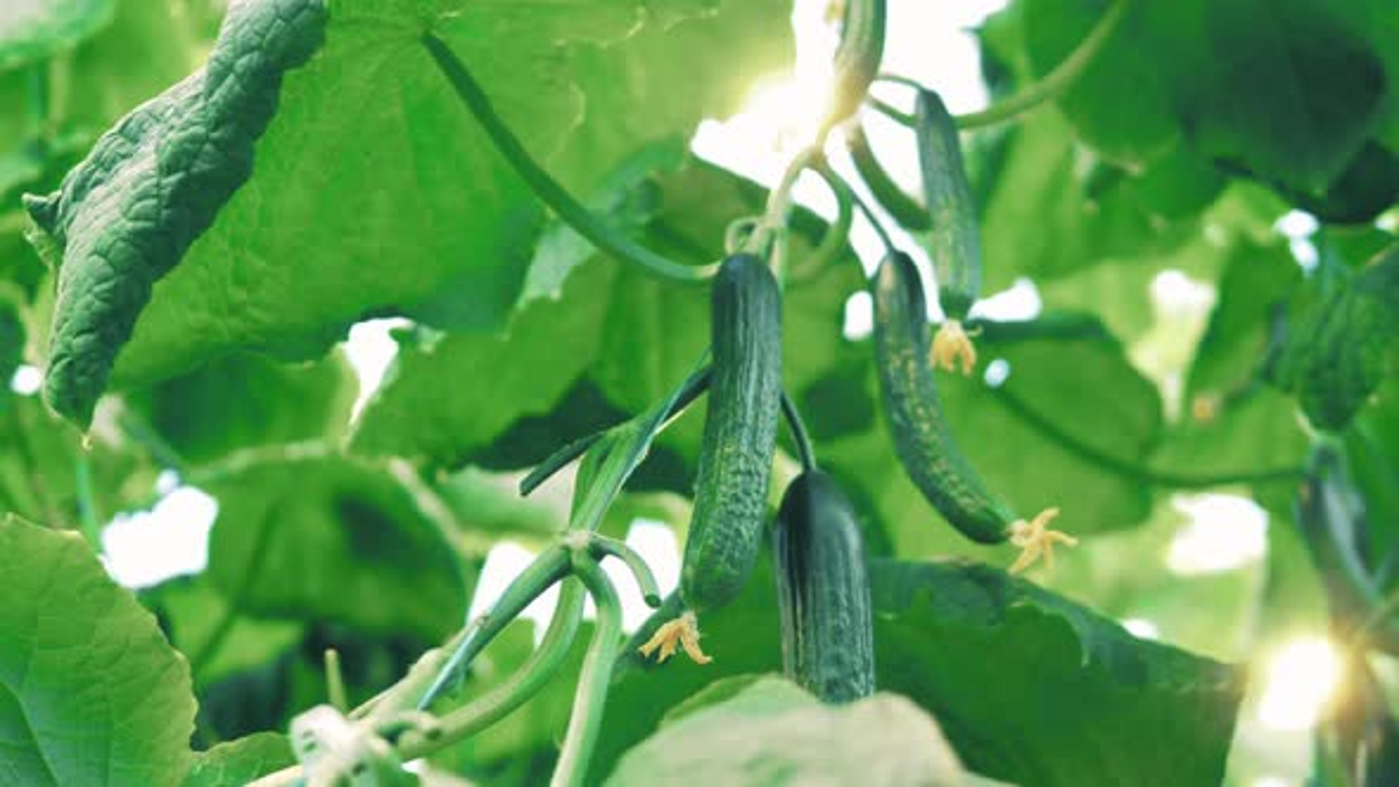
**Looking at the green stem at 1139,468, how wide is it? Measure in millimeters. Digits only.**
6

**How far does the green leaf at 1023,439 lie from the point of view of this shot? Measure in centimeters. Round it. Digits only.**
122

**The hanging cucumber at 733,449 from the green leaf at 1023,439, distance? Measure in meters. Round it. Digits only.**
0.42

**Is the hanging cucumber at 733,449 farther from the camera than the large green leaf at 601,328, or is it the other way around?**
large green leaf

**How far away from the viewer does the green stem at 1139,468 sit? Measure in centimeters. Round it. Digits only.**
120

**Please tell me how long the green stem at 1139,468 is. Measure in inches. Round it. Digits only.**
5

